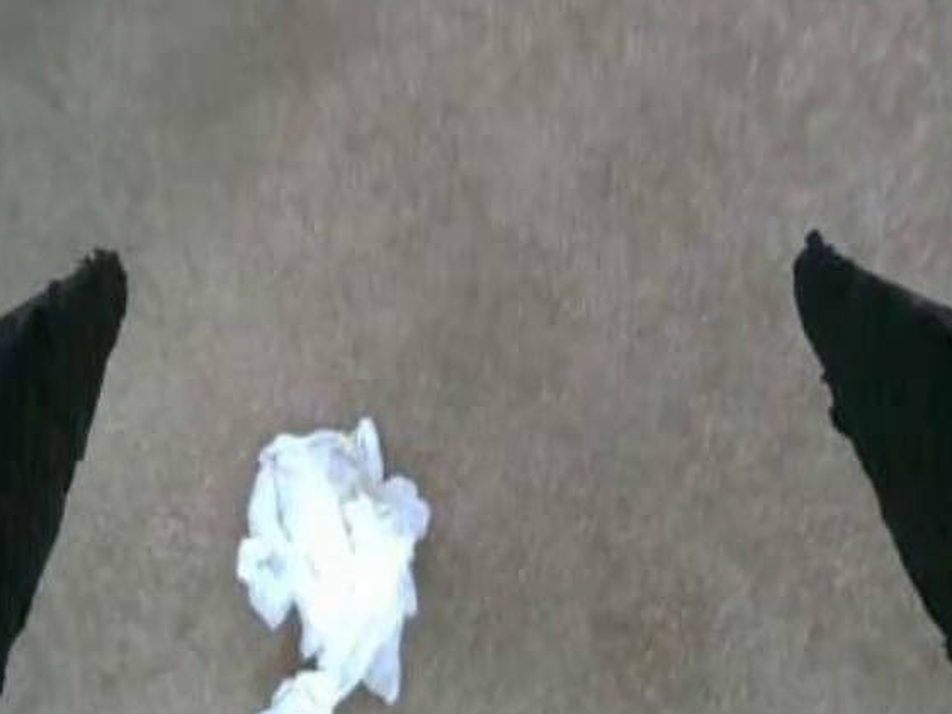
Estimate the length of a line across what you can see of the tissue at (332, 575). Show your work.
Physical size ≈ 7.2 cm
Edge pixels: (235, 561), (414, 588)
Apparent size = √((414 - 235)² + (588 - 561)²) = 181 px
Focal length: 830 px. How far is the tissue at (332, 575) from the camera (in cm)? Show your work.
Distance = focal length · physical size / apparent size = 830 · 7.2 / 181 = 33.0 cm
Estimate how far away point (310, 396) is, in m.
0.351
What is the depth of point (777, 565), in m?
0.341
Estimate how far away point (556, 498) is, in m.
0.345
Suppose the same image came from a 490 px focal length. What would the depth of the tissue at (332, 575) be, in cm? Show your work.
Distance = focal length · physical size / apparent size = 490 · 7.2 / 181 = 19.5 cm
